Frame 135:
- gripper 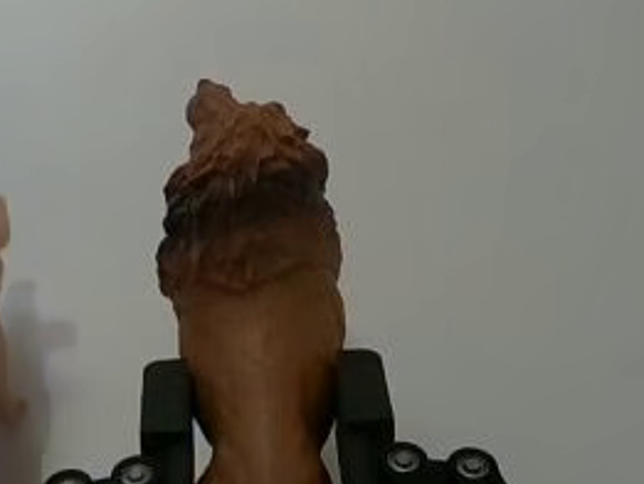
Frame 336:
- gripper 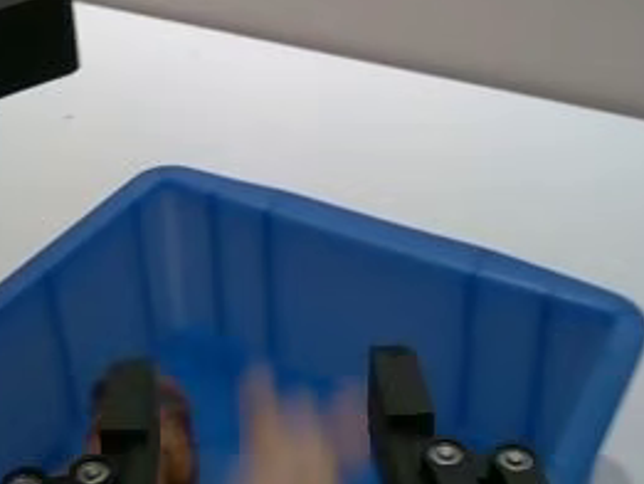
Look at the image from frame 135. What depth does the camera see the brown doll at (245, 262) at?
approx. 6.4 inches

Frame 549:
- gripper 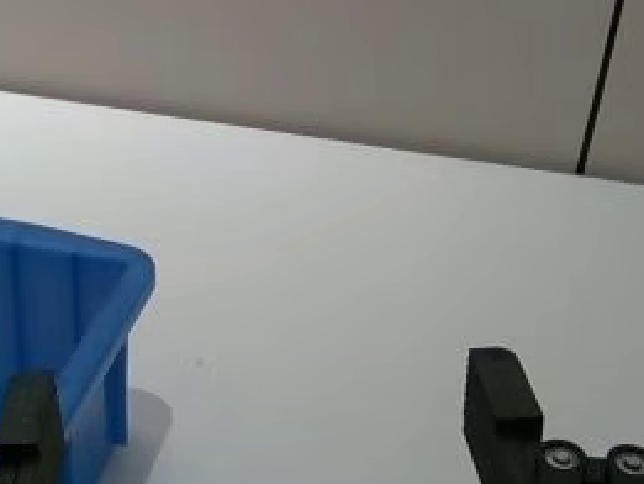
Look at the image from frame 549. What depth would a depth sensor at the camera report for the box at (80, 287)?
approx. 13.6 inches

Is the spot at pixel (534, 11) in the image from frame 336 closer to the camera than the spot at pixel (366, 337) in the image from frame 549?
nope

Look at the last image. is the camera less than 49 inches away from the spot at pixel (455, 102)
yep

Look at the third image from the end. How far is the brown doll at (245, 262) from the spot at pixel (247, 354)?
approx. 0.6 inches

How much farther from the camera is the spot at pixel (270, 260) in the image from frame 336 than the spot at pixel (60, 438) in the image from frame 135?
4.7 inches

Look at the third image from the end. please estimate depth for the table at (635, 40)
approx. 12.5 inches

